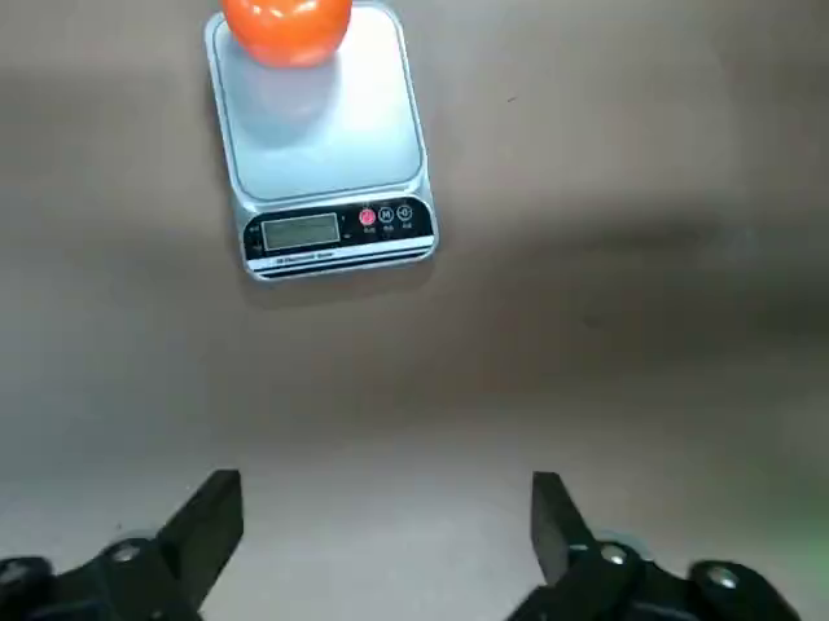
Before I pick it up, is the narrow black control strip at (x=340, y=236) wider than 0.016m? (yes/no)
yes
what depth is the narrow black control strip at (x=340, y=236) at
Around 14.9in.
